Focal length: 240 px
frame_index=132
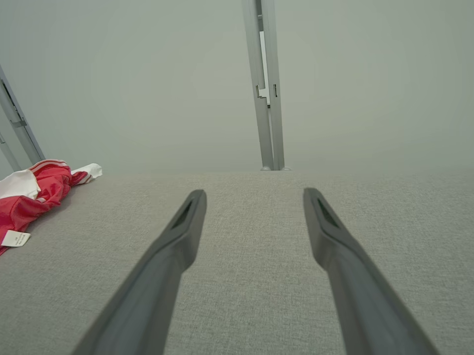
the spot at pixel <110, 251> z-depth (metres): 0.333
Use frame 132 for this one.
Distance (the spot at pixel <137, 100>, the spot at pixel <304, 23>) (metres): 0.586
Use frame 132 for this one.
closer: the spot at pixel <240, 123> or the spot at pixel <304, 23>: spot at pixel <304, 23>
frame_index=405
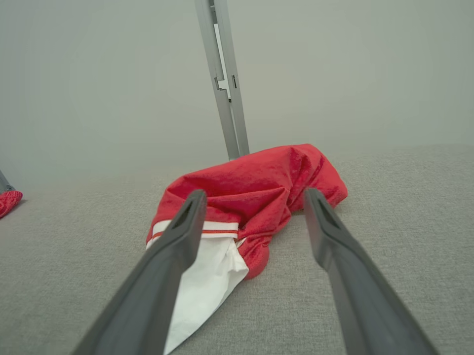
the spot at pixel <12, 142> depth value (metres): 0.947
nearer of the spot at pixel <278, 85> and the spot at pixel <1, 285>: spot at pixel <1, 285>
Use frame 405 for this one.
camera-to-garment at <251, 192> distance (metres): 0.256
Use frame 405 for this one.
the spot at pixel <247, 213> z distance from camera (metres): 0.262
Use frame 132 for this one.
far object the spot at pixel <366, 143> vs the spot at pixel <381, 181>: spot at pixel <366, 143>
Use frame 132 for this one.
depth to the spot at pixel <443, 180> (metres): 0.376
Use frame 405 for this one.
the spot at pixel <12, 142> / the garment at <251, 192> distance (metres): 1.138
